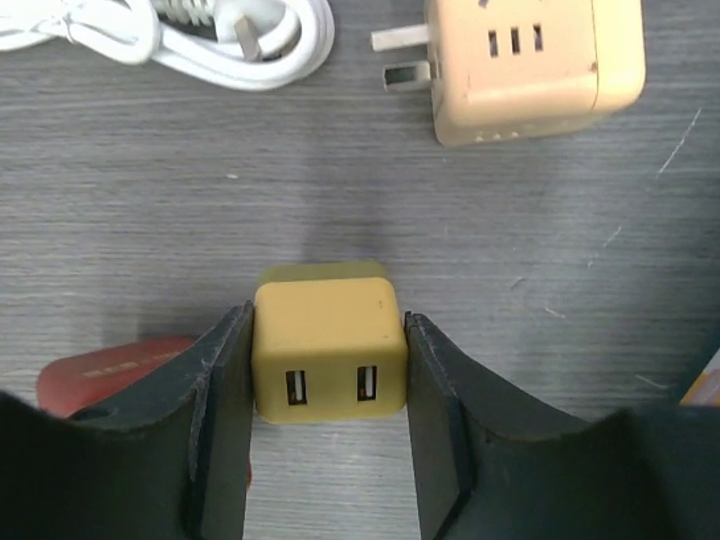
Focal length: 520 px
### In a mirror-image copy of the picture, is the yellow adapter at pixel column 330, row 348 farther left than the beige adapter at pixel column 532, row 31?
no

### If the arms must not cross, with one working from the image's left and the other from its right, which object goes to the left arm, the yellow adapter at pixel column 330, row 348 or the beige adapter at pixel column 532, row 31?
the yellow adapter

